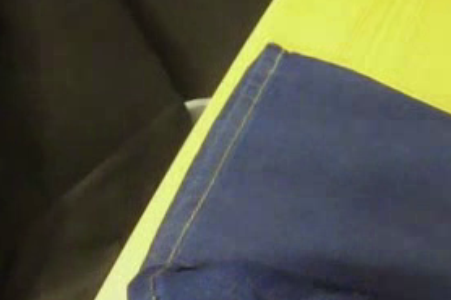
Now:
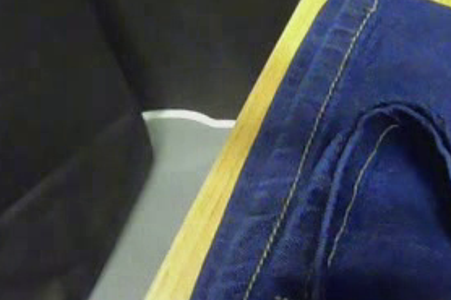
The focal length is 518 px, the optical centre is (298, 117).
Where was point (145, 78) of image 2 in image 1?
[187, 75]
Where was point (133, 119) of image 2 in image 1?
[178, 107]
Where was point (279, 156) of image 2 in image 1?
[211, 164]
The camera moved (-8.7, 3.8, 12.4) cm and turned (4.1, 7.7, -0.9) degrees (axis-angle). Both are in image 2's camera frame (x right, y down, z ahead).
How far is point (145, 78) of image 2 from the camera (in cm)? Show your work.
Match in image 1: (187, 75)
Lens distortion: too large to triangulate
Estimated depth ≈ 75.0 cm
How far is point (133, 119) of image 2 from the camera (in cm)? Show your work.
Match in image 1: (178, 107)
Lens distortion: too large to triangulate
Estimated depth ≈ 77.5 cm
